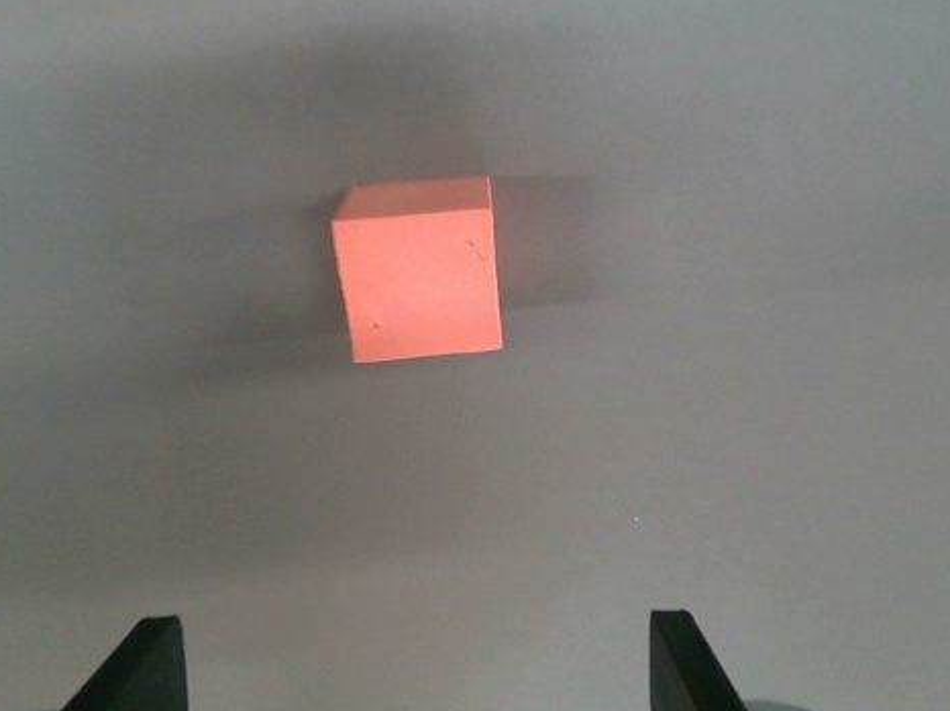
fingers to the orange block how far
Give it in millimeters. 179 mm
